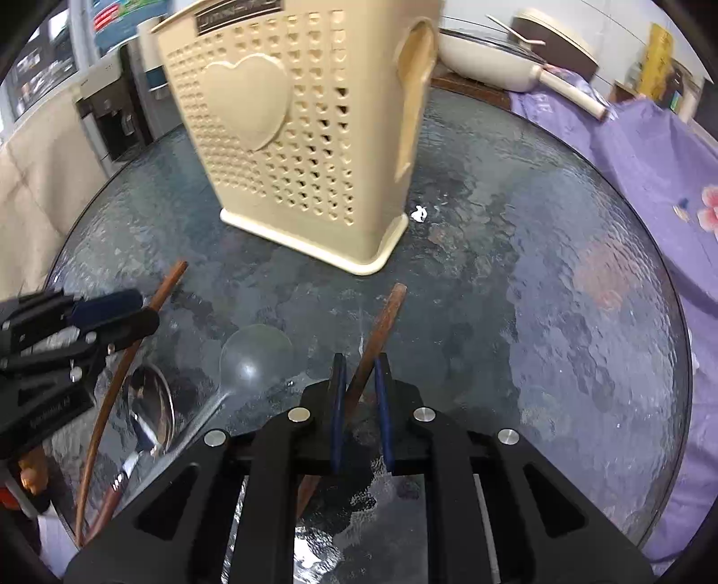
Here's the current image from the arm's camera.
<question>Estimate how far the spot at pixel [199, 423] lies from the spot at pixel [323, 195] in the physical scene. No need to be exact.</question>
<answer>around 13cm</answer>
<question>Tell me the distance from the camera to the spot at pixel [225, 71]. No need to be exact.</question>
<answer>around 8cm</answer>
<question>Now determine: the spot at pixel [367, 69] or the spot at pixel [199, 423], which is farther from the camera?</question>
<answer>the spot at pixel [199, 423]</answer>
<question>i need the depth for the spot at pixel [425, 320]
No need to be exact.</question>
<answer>around 15cm</answer>
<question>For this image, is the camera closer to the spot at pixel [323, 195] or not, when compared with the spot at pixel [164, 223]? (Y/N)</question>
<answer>Y</answer>
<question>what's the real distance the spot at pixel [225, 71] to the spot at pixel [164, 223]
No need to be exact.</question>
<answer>around 17cm</answer>
